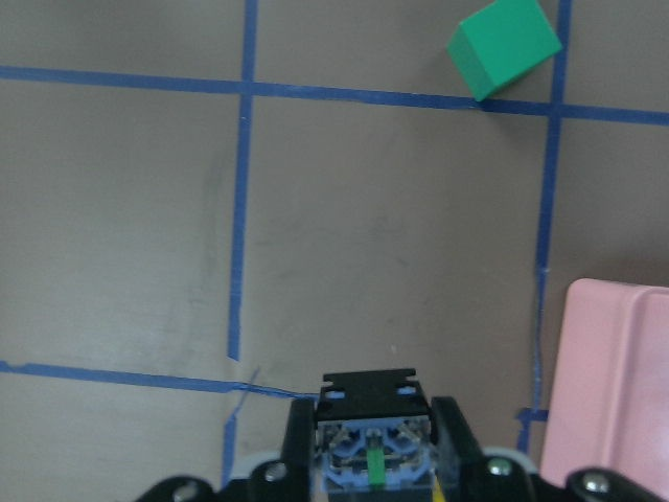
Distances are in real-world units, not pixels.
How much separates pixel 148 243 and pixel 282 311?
11.7 cm

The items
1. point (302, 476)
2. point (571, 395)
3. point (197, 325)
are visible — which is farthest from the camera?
point (197, 325)

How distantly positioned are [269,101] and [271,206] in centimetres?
7.8

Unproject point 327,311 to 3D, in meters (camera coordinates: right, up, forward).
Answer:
(-0.006, -0.045, 0.378)

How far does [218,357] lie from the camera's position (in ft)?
1.27

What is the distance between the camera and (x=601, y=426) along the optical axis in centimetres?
29.2

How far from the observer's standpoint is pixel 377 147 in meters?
0.36

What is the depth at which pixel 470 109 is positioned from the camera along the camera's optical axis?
0.36 meters

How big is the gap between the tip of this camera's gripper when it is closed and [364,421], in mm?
23

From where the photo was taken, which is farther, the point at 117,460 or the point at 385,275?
the point at 117,460

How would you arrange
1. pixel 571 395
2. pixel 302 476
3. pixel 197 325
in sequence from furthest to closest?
pixel 197 325
pixel 571 395
pixel 302 476

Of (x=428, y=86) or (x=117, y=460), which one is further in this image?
(x=117, y=460)

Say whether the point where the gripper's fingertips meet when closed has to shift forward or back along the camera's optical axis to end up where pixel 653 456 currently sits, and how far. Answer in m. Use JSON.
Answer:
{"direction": "forward", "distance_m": 0.120}

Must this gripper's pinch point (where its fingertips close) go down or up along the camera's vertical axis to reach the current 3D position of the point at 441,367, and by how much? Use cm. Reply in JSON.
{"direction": "down", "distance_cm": 3.2}

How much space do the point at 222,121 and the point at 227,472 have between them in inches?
11.01

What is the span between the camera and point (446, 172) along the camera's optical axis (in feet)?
1.19

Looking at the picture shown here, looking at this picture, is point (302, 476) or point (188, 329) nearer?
point (302, 476)

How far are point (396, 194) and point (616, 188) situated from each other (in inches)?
6.41

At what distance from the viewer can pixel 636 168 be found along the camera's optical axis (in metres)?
0.36

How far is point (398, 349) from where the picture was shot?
1.244 ft

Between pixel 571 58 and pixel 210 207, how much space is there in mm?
289

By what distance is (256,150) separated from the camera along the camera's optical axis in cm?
36.8

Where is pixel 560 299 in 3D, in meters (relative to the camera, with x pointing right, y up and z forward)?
(0.171, -0.036, 0.370)

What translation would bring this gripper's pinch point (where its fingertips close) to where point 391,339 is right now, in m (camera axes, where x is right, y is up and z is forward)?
(0.031, -0.010, 0.218)

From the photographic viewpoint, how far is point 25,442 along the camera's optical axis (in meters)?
0.40

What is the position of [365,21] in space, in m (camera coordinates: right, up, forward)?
(0.022, 0.170, 0.356)

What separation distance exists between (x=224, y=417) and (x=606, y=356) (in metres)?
0.28
